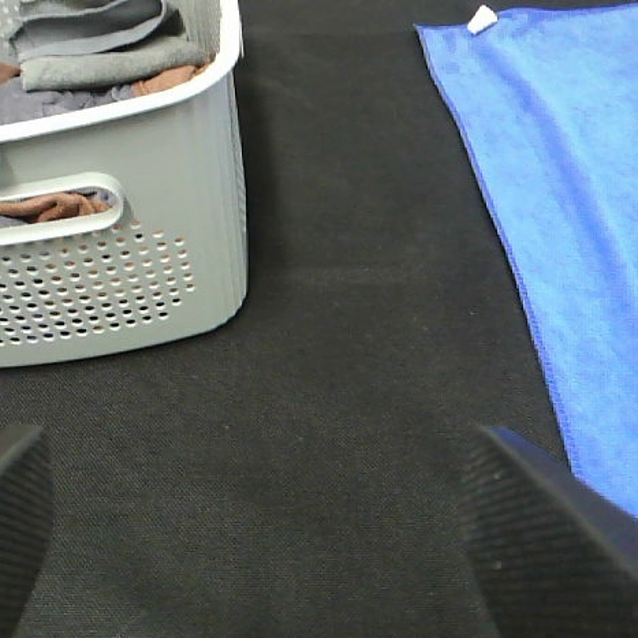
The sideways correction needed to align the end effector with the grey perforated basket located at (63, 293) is 11 centimeters to the left.
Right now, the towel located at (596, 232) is 45 centimeters from the gripper tips.
